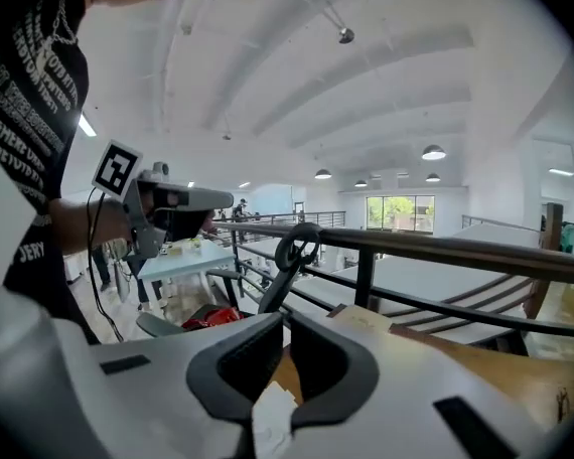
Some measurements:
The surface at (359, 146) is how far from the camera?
446.1 centimeters
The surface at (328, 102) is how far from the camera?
286.2 centimeters
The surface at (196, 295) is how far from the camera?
189.5 centimeters
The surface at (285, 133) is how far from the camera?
429.3 centimeters
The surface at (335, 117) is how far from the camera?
343.2 centimeters
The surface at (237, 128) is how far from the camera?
387.1 centimeters
